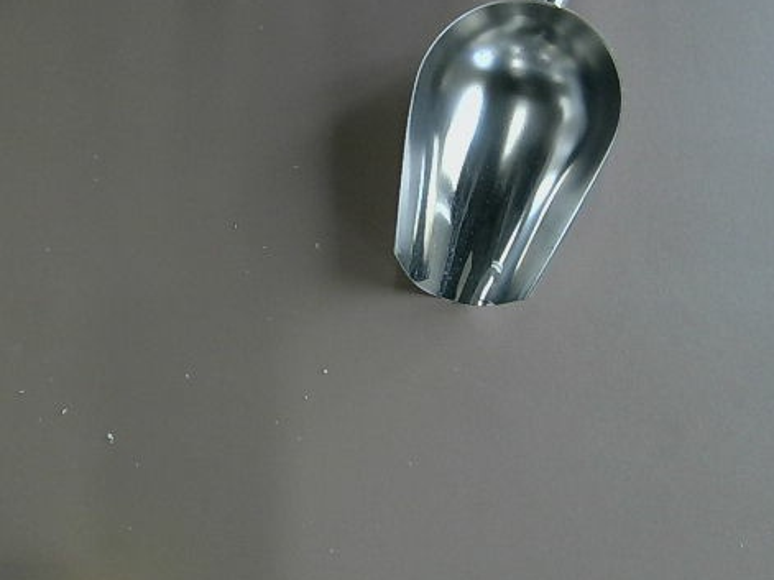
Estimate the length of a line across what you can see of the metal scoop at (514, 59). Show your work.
Actual size ~ 8.6 cm
Edge pixels: (430, 47), (617, 74)
Size in the image = sqrt((617 - 430)**2 + (74 - 47)**2) = 189 px
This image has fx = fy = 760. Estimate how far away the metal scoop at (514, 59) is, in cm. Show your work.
Depth = focal length * actual size / size in the image = 760 * 8.6 / 189 = 34.6 cm
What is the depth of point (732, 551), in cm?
36.8
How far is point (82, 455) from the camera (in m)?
0.38
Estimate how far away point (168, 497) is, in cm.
37.9
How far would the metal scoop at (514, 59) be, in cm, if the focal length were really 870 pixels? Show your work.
Depth = focal length * actual size / size in the image = 870 * 8.6 / 189 = 39.6 cm
